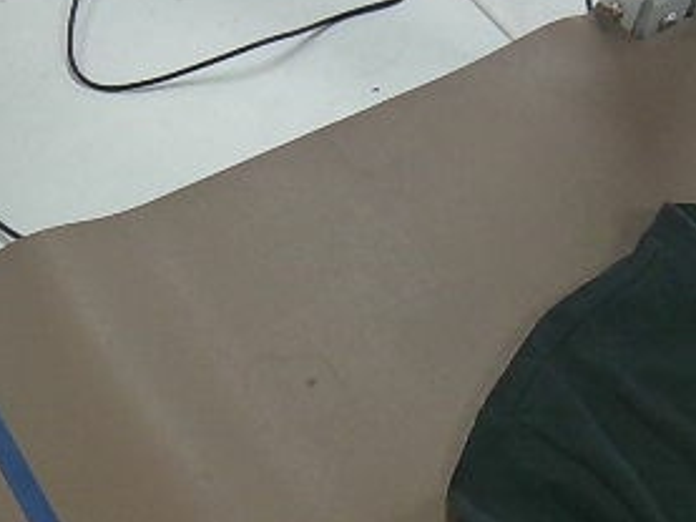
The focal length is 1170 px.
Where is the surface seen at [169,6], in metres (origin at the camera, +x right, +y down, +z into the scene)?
(-0.114, -0.162, 0.759)

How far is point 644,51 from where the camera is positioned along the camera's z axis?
1.992 ft

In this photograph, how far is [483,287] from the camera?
20.12 inches

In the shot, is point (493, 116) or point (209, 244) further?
point (493, 116)

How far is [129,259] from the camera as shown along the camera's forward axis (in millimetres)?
500

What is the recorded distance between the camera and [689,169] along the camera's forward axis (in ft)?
1.853

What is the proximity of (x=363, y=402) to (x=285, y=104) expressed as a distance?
29.2cm

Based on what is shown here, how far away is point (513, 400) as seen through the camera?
46.8 centimetres

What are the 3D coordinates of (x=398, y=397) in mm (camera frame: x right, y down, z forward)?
(20, 56, 473)

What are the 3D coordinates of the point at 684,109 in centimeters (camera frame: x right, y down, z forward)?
(16.3, -7.3, 58.8)

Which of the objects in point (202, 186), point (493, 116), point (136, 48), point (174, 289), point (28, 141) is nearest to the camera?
point (174, 289)

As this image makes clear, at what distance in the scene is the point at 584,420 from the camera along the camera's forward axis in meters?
0.464

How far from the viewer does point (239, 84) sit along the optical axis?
28.46 inches

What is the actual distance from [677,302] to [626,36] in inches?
6.64

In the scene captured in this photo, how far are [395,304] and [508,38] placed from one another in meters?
0.319

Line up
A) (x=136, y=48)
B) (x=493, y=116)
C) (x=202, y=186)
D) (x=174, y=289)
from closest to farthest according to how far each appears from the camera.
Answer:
(x=174, y=289)
(x=202, y=186)
(x=493, y=116)
(x=136, y=48)

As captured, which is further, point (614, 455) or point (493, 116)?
point (493, 116)

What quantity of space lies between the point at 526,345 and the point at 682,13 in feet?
0.727

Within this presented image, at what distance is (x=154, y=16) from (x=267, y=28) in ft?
0.237

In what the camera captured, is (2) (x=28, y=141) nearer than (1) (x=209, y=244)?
No

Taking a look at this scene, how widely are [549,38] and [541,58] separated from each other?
0.048 feet

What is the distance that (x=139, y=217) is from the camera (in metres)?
0.515

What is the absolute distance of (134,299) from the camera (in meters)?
0.488
